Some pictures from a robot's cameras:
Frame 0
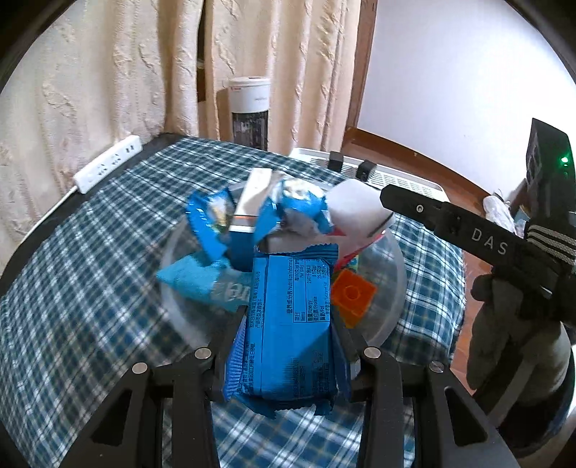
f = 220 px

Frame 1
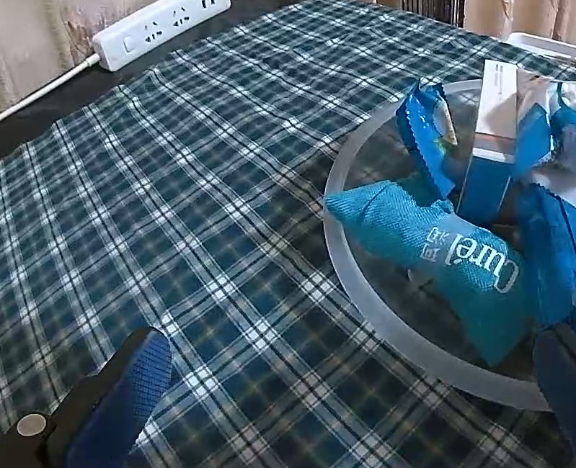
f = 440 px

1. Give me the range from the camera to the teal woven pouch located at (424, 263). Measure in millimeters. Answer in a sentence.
The teal woven pouch located at (424, 263) has a depth from the camera of 183 mm.
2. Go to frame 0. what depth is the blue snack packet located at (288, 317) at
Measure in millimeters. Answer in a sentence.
The distance from the camera to the blue snack packet located at (288, 317) is 105 mm.
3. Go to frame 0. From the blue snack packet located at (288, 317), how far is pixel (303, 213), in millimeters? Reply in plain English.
Straight-line distance, the blue snack packet located at (288, 317) to pixel (303, 213): 75 mm.
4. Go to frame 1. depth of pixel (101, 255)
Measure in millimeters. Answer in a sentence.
The camera sees pixel (101, 255) at a depth of 275 mm.
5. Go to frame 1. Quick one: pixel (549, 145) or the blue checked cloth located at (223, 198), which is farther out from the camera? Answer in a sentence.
Measured from the camera, the farther of the blue checked cloth located at (223, 198) and pixel (549, 145) is the blue checked cloth located at (223, 198).
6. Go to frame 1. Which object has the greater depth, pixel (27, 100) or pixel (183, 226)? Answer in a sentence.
Of pixel (27, 100) and pixel (183, 226), the more distant from the viewpoint is pixel (27, 100).
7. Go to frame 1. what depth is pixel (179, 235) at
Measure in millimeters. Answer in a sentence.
Pixel (179, 235) sits 273 mm from the camera.
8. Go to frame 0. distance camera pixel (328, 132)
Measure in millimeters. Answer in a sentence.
Along the camera's viewing axis, pixel (328, 132) is 1114 mm out.
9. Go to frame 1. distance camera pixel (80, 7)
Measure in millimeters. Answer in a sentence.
Relative to the camera, pixel (80, 7) sits at a depth of 428 mm.
